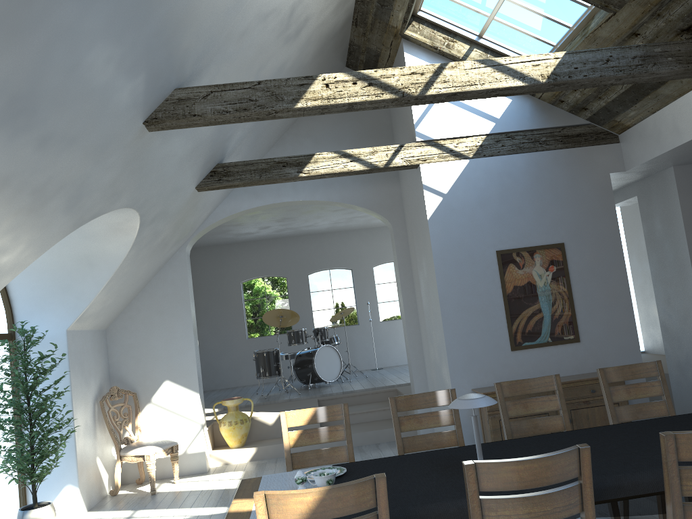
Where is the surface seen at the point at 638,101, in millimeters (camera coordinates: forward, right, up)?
(5746, 2809, 1519)

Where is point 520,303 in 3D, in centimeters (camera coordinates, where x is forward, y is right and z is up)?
(622, 181, -45)

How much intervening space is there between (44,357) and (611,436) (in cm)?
466

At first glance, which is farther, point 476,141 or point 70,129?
point 476,141

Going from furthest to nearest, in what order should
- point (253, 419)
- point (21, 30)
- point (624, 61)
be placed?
point (253, 419) → point (624, 61) → point (21, 30)

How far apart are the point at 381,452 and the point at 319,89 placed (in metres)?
4.40

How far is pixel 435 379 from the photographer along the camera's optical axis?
22.4ft

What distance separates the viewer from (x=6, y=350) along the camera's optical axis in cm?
581

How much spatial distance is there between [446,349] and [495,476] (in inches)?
159

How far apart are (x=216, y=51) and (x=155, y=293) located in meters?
3.73

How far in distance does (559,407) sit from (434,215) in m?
2.66

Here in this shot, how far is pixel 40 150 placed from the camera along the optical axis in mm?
3405

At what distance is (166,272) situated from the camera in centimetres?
728

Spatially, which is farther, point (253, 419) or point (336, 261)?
point (336, 261)

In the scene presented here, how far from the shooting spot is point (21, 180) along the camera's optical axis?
346 cm

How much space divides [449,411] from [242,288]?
892cm

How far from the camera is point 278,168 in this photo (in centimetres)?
623

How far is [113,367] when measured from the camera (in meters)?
7.12

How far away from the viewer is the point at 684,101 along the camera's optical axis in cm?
537

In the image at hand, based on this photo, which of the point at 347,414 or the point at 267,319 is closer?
the point at 347,414

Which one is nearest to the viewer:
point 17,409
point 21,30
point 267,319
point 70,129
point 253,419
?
point 21,30

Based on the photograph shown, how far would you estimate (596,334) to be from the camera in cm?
623

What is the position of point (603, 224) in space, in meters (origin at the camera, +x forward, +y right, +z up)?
(6.37, 2.74, 0.38)
